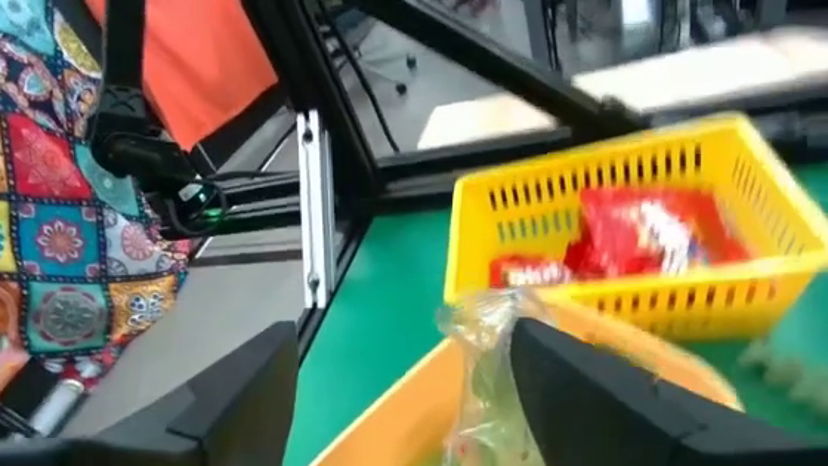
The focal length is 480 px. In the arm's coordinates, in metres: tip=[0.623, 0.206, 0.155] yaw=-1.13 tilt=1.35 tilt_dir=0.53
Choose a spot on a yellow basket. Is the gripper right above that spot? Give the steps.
Yellow basket: pixel (683, 302)
Going straight down, the gripper lands: below the image
Gap right in the image ~ 0.101 m
Gap up in the image ~ 0.081 m
Image right, in the arm's axes = (cos(yaw), sin(yaw)) = (cos(-1.13), sin(-1.13)) = (0.427, -0.904)
Image up, in the arm's axes = (-sin(yaw), cos(yaw)) = (0.904, 0.427)
Move = gap right * image right + gap up * image up = 0.101 * (0.427, -0.904) + 0.081 * (0.904, 0.427) = (0.116, -0.057) m
Goal = tip + move = (0.623, 0.206) + (0.116, -0.057) = (0.739, 0.149) m
Length of the move = sqrt(0.116**2 + (-0.057)**2) = 0.129 m
Lined up (within 0.02 m)? 0.129 >= 0.02, so no
